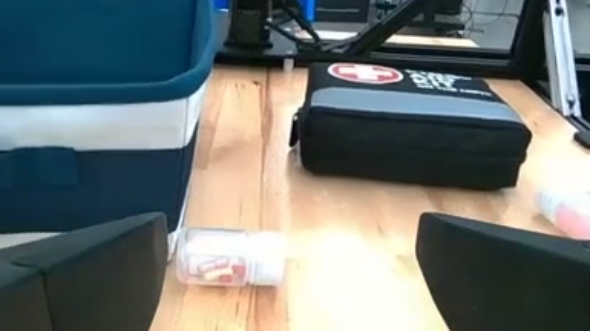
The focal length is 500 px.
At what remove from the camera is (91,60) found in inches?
17.48

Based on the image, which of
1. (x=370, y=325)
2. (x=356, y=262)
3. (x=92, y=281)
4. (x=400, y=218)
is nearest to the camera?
(x=92, y=281)

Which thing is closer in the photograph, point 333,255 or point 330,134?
point 333,255

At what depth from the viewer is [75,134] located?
0.227 meters

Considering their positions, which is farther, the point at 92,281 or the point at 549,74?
the point at 549,74

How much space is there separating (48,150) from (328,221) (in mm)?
205

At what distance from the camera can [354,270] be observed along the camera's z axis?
326 millimetres

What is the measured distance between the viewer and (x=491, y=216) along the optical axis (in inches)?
15.45

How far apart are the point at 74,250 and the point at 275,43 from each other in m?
0.625

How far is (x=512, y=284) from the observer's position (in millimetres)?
84

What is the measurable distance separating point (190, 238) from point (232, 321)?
0.056m

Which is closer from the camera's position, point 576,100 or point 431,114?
point 431,114

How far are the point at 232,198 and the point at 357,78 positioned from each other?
15.7cm

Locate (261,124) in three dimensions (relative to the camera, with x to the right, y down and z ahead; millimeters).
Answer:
(-35, -41, 499)

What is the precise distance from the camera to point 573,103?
1.942 ft

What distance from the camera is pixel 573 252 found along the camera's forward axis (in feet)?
0.250

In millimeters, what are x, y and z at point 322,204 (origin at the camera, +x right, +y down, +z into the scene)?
(20, 30, 388)

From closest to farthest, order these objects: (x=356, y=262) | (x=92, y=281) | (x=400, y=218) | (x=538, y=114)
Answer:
(x=92, y=281), (x=356, y=262), (x=400, y=218), (x=538, y=114)

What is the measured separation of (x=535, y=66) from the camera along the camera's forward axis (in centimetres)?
66.2

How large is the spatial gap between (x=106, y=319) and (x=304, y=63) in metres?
0.602

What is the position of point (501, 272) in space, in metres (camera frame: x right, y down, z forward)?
(0.035, 0.018, 0.087)

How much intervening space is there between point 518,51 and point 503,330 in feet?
2.136

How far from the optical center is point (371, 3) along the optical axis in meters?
3.650
